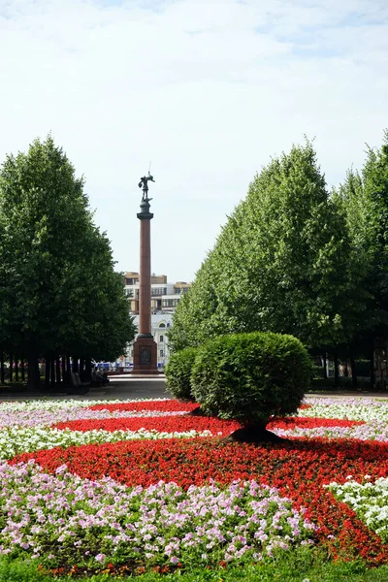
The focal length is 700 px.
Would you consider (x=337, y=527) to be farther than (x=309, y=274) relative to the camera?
No

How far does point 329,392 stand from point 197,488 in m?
27.6

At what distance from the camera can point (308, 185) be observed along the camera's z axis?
38.8 metres

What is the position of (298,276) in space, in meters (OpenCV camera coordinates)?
(5.51, -0.74, 37.03)

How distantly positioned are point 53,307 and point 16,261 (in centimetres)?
314

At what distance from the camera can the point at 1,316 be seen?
36.1 metres

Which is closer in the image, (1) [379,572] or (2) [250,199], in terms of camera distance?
(1) [379,572]

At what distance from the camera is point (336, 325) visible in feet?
114

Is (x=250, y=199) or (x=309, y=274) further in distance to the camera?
(x=250, y=199)

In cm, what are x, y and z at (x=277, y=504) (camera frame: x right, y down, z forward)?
(104, 265, 866)

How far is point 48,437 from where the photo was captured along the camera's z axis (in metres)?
14.6

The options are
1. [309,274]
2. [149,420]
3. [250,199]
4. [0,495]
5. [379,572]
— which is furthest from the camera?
[250,199]

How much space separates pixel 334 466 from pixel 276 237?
28457mm

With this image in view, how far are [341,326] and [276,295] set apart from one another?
13.2 feet

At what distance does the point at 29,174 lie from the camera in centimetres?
3988

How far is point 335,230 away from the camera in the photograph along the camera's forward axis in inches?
1487

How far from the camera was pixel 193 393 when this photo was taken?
14.4 meters

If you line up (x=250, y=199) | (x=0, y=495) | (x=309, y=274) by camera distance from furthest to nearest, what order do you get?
1. (x=250, y=199)
2. (x=309, y=274)
3. (x=0, y=495)

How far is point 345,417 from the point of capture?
1970cm

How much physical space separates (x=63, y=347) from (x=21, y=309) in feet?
14.9

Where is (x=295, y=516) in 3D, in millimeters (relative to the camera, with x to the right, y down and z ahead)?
(1176, 2616, 8125)

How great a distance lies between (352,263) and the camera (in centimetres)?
3644

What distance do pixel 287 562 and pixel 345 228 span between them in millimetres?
32814
